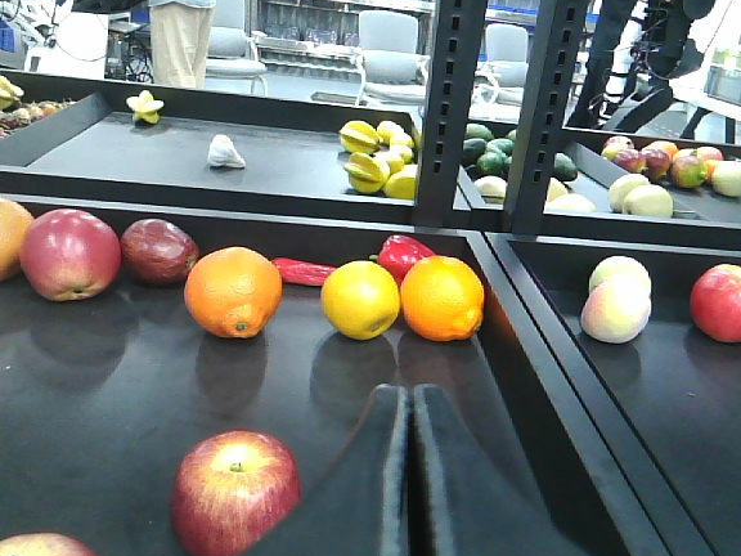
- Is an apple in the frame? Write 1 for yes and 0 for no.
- 1
